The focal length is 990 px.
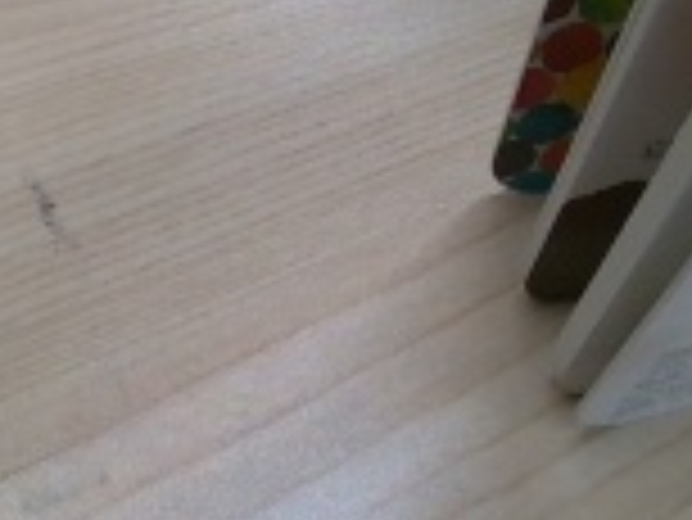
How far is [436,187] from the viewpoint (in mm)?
176

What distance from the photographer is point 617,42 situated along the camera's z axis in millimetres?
146

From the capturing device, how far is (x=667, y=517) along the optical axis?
0.146 meters

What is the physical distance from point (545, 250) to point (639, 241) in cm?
3.1

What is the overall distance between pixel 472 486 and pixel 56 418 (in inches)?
2.50

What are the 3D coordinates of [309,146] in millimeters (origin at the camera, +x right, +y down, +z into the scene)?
(-7, -20, 178)

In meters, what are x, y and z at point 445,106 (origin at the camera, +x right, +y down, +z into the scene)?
(0.018, -0.028, 0.187)

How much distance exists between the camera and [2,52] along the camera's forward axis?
0.184 metres

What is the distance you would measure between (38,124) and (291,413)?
0.238 ft

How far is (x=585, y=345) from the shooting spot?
0.146 meters

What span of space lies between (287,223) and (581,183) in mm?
50

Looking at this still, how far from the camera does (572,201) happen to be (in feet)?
0.490

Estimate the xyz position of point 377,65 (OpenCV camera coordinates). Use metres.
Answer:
(0.006, -0.037, 0.191)

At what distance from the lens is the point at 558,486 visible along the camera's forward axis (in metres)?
0.148

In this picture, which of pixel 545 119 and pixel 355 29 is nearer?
pixel 545 119

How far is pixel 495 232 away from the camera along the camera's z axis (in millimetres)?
172

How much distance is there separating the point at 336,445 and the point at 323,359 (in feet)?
0.048

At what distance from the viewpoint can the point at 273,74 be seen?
0.614 ft

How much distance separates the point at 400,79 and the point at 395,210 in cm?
3.1

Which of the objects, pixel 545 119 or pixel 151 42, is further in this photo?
pixel 151 42
